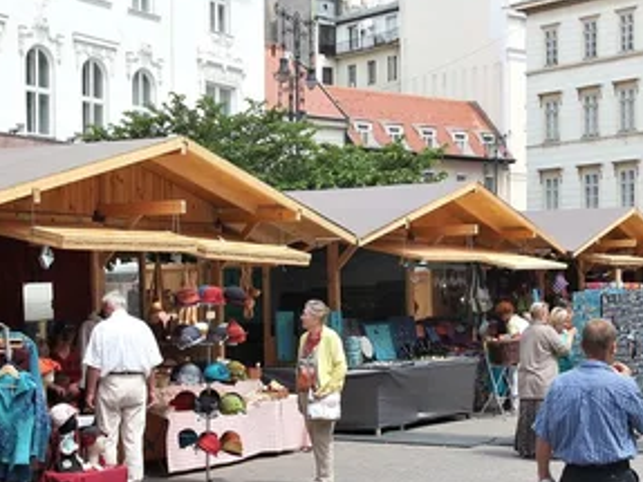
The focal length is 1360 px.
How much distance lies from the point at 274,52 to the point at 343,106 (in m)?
6.54

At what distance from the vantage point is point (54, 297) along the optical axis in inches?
573

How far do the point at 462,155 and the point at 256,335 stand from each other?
171ft

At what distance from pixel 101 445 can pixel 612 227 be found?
531 inches

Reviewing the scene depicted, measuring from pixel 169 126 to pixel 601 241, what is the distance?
508 inches

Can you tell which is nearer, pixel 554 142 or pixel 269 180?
pixel 269 180

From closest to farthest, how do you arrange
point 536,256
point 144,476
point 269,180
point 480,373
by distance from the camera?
point 144,476, point 480,373, point 536,256, point 269,180

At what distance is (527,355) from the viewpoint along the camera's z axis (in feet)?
43.6

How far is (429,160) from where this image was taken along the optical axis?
43.4 metres

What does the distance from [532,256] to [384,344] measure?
15.6 feet

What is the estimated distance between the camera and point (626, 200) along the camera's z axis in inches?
2277

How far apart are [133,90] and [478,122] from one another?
39.5m

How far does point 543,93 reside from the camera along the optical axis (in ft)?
202

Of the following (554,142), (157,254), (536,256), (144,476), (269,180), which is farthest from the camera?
(554,142)

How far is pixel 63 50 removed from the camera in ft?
116

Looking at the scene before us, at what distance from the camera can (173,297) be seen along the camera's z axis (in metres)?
15.5

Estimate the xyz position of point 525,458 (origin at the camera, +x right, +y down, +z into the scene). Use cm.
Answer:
(211, 225, 1388)

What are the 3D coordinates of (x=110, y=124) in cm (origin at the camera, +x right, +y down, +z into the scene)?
(-541, -299, 3598)

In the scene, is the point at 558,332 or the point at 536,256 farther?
the point at 536,256

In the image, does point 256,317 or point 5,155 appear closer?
point 5,155

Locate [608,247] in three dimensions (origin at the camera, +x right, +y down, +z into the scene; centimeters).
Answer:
(528, 11, 2470)

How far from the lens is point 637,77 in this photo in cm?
5693

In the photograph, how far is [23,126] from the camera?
3359 centimetres
